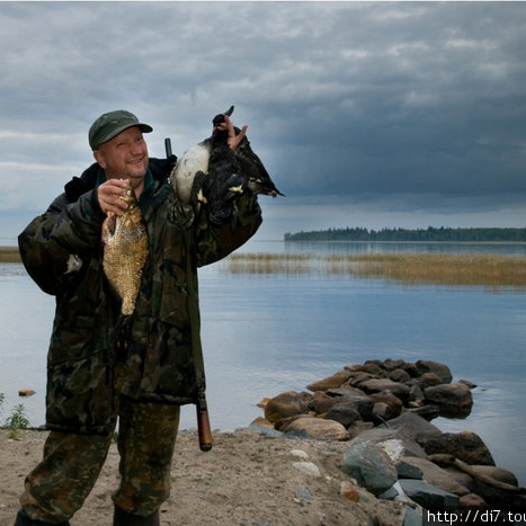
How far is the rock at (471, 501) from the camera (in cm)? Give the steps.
Edges: (459, 501), (485, 501)
True size ≈ 34.4 cm
Size in pixels = 485 - 459 = 26 px
Focal length ≈ 730 px
Depth = focal length * true size / size in pixels = 730 * 34.4 / 26 = 965.8 cm
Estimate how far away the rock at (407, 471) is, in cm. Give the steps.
Edges: (396, 469), (422, 471)
True size ≈ 33.7 cm
Size in pixels = sqrt((422 - 396)^2 + (471 - 469)^2) = 26 px
Depth = focal length * true size / size in pixels = 730 * 33.7 / 26 = 946.2 cm
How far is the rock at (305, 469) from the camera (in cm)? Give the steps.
Edges: (292, 464), (321, 475)
True size ≈ 32.8 cm
Size in pixels = sqrt((321 - 292)^2 + (475 - 464)^2) = 31 px
Depth = focal length * true size / size in pixels = 730 * 32.8 / 31 = 772.4 cm
